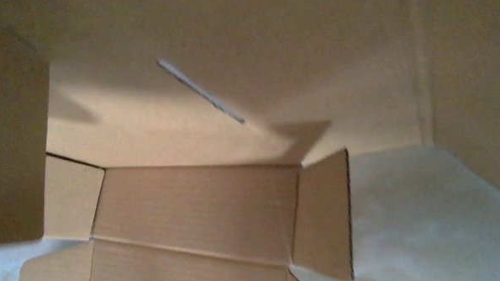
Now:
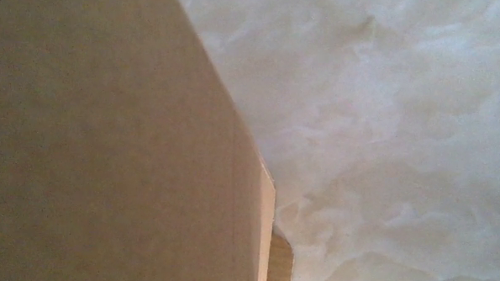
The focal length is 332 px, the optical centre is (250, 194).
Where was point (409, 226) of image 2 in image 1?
[433, 246]
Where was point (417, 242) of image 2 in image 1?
[439, 264]
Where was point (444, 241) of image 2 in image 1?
[469, 266]
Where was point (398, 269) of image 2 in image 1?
out of view
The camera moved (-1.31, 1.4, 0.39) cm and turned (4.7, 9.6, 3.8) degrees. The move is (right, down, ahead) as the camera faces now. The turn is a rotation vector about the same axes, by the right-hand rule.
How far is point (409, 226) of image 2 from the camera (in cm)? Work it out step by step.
Same point in image 1: (433, 246)
Lens distortion: small
Without the rotation = (433, 246) rotated by (-4.7, -9.6, -3.8) degrees = (372, 260)
Disparity in x = 372 − 409 = -37 px
Pixels from centre = 372 − 250 = 122 px
Depth = (focal length × move right − pixels from centre × move ahead) / disparity = (332 × (-1.31) − 122 × 0.39) / (-37) = (-434.92 − 47.58) / (-37) = -482.5 / (-37) = 13.0 cm
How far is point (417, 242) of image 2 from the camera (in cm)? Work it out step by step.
Same point in image 1: (439, 264)
Lens distortion: small
Without the rotation = (439, 264) rotated by (-4.7, -9.6, -3.8) degrees = (379, 276)
Disparity in x = 379 − 417 = -38 px
Pixels from centre = 379 − 250 = 129 px
Depth = (focal length × move right − pixels from centre × move ahead) / disparity = (332 × (-1.31) − 129 × 0.39) / (-38) = (-434.92 − 50.31) / (-38) = -485.23 / (-38) = 12.8 cm
